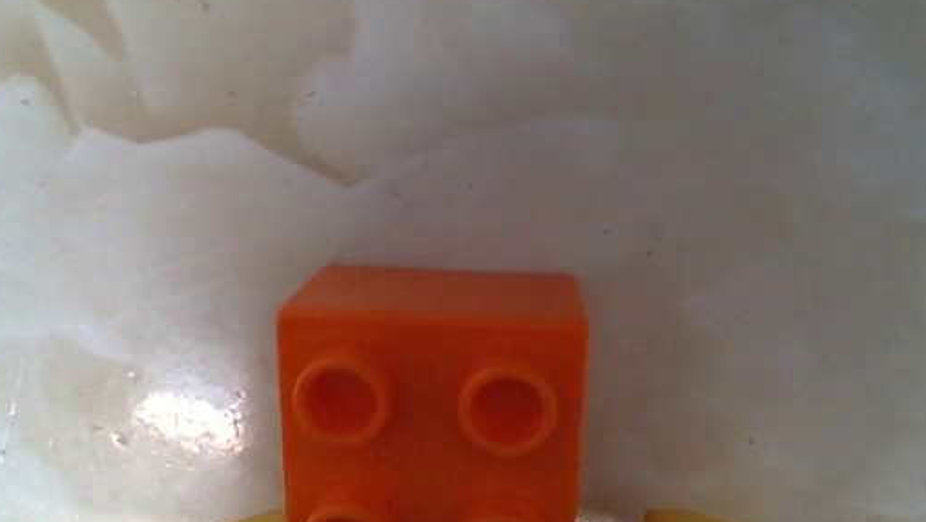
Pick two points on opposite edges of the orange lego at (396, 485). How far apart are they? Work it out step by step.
Actual span ≈ 3.1 cm
Edges: (287, 485), (576, 485)
Apparent span = 576 - 287 = 289 px
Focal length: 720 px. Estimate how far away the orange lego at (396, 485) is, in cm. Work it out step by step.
Distance = focal length × actual span / apparent span = 720 × 3.1 / 289 = 7.7 cm
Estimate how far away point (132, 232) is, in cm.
9.1
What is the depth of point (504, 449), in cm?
7.2
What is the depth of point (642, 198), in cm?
8.5
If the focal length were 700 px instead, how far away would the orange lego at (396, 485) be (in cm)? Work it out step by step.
Distance = focal length × actual span / apparent span = 700 × 3.1 / 289 = 7.5 cm
